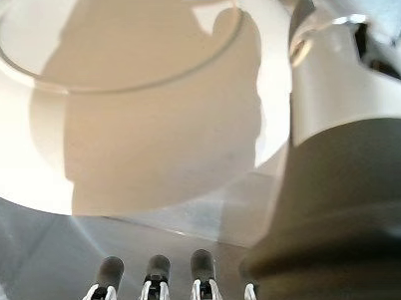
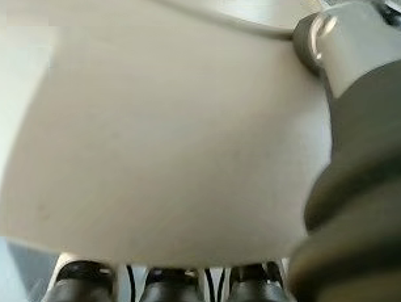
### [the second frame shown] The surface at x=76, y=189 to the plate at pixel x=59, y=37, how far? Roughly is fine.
roughly 29 mm

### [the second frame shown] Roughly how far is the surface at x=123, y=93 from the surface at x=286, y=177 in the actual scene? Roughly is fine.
That's roughly 39 mm.

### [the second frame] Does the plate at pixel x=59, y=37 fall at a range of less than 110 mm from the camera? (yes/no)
yes

